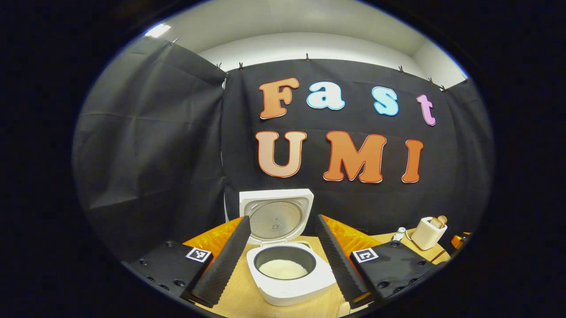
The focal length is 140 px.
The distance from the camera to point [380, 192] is twenty-five inches.
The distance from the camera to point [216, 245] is three inches.
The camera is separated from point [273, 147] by thirty-two inches.
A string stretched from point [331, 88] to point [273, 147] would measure twenty-two inches.
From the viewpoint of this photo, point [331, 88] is twenty-eight inches away.
